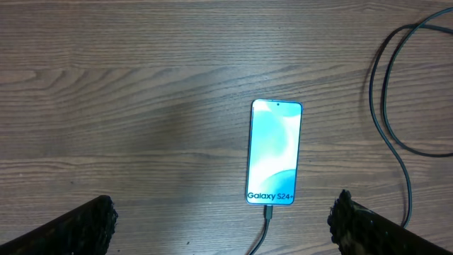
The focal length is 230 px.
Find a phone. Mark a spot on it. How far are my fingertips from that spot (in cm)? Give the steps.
Where the fingertips would meet: pixel (224, 209), depth ≈ 9.5 cm
Phone: pixel (276, 121), depth ≈ 34.0 cm
Forward = object depth - fingertip depth = 34.0 - 9.5 = 24.5 cm
Right of the fingertips ≈ 7.4 cm
Down from the fingertips ≈ -4.3 cm
Straight-line distance = √(forward² + right² + down²) = √(24.5² + 7.4² + (-4.3)²) = 26.0 cm
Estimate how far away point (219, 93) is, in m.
0.338
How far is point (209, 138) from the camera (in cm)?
34.3
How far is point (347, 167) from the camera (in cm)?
36.4
